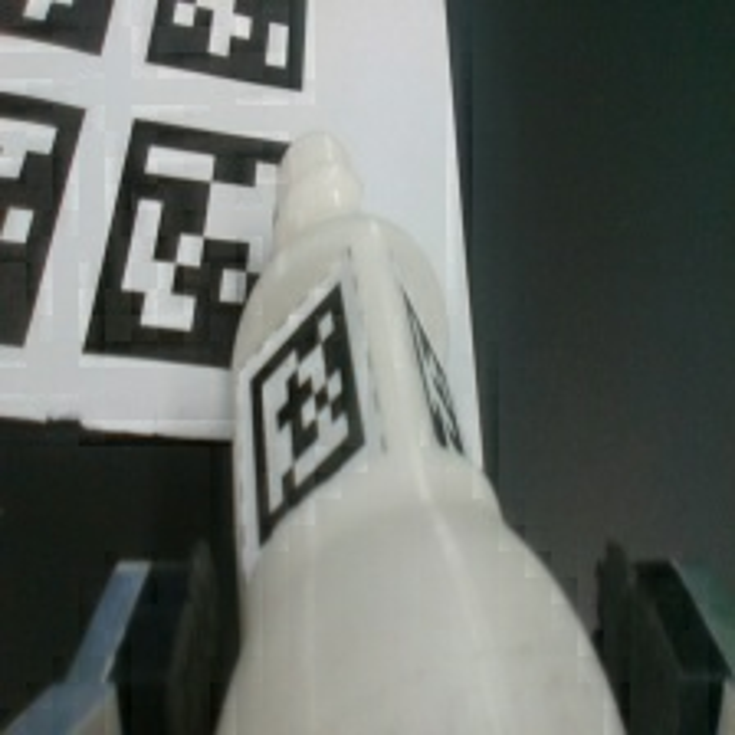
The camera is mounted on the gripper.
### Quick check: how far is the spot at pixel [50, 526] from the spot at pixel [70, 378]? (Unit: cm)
2 cm

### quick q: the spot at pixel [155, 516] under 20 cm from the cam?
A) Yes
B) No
A) Yes

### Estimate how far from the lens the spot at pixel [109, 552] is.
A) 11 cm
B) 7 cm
A) 11 cm

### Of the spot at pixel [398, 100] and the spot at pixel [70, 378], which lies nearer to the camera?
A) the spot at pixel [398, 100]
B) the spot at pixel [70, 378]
B) the spot at pixel [70, 378]

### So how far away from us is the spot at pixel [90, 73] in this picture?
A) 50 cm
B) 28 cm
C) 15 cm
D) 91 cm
C) 15 cm

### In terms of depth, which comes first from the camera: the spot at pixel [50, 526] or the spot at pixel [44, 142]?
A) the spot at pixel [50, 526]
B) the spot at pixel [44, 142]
A) the spot at pixel [50, 526]

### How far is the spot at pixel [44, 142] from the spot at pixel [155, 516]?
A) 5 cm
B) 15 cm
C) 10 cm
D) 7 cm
D) 7 cm

